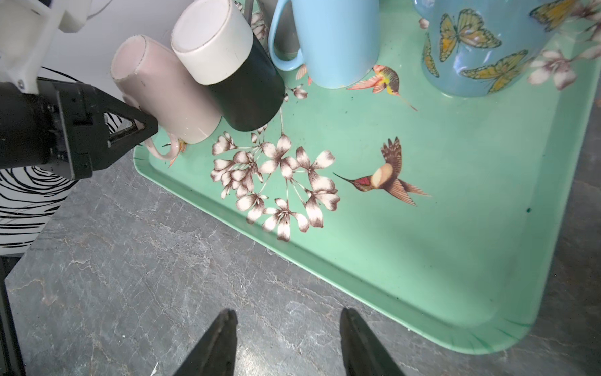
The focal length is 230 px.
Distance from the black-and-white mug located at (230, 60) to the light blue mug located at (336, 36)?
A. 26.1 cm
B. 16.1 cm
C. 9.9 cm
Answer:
C
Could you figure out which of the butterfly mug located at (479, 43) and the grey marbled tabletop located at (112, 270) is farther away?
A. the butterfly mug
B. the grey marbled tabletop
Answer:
B
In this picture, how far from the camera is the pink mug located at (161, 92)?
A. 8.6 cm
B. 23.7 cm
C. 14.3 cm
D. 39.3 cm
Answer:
B
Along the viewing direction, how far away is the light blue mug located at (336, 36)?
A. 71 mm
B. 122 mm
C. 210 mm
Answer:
C
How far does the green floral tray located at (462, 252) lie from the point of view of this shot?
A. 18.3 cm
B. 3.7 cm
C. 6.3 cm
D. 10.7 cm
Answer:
A
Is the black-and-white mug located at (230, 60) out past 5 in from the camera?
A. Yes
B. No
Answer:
A
